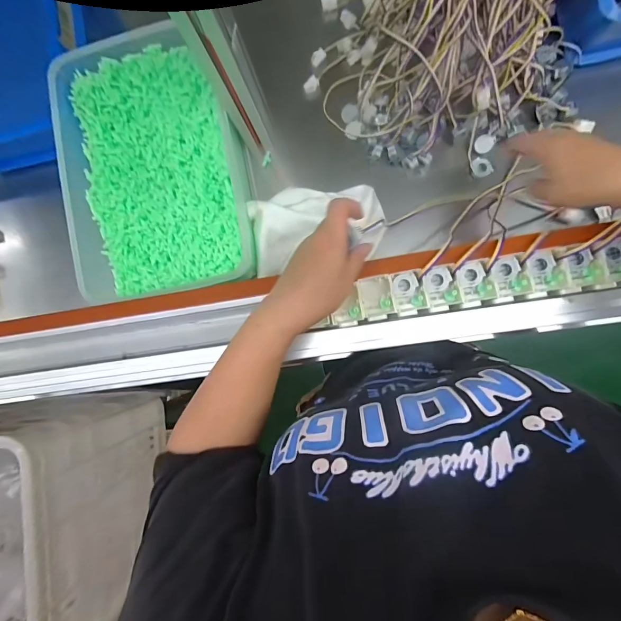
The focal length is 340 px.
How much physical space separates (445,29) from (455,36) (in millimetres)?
14

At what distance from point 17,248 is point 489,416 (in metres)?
0.87

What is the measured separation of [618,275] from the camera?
35.3cm

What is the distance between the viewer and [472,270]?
14.27 inches

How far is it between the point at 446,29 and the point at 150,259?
19.61 inches

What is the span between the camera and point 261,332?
0.989ft

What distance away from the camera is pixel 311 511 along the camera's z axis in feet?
0.67

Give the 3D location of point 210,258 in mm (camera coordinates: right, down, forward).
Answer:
(-146, -75, 495)

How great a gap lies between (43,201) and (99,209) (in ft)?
1.19

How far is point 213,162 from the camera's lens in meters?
0.49

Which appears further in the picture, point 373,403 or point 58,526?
point 58,526

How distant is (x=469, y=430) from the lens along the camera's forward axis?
0.23m

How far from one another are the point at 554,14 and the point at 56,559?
1037 millimetres

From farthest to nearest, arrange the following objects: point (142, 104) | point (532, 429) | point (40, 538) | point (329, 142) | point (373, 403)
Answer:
point (329, 142) → point (142, 104) → point (40, 538) → point (373, 403) → point (532, 429)

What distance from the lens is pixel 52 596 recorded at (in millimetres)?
439

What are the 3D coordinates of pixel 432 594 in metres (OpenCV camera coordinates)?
(0.057, 0.134, 0.159)

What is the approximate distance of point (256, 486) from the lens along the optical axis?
0.814ft

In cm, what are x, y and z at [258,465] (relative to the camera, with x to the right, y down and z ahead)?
(-4.3, 12.7, 27.7)

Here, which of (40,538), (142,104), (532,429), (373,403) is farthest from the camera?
(142,104)

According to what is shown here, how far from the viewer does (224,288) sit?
2.285 feet

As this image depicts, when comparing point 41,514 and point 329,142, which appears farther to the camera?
point 329,142

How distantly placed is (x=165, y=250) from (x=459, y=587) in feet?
1.70

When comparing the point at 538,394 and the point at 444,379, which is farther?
the point at 444,379
